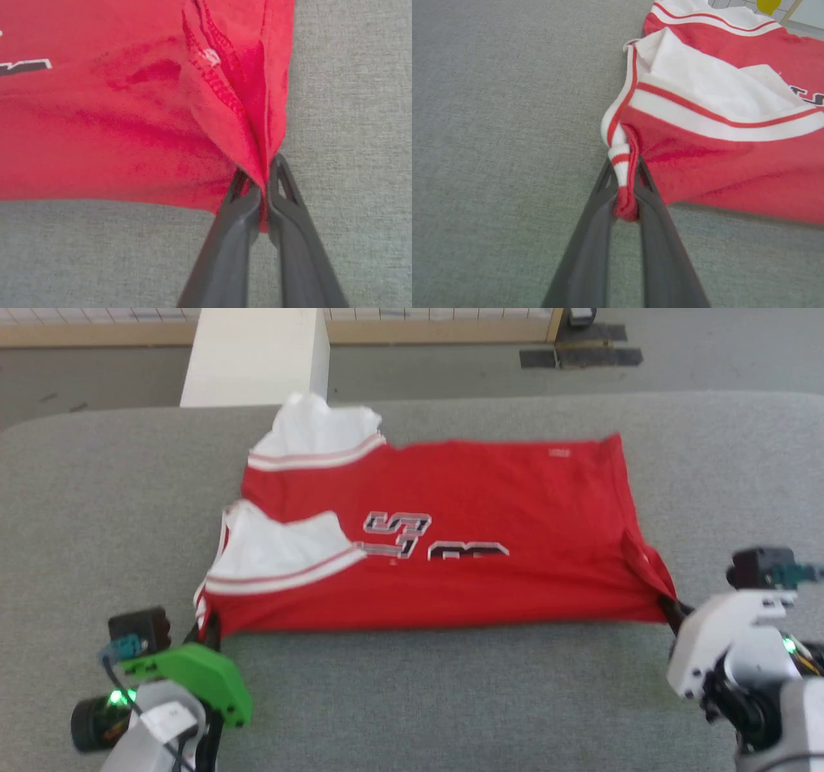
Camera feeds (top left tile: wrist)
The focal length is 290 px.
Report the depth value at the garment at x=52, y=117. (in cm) 18.2 cm
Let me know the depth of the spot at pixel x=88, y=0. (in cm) 21.2 cm
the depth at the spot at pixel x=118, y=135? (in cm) 16.8 cm
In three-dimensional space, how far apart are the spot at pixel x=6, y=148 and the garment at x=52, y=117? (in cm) 3.7 cm
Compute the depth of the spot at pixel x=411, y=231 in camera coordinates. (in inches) 4.8 in
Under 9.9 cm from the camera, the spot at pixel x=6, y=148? no
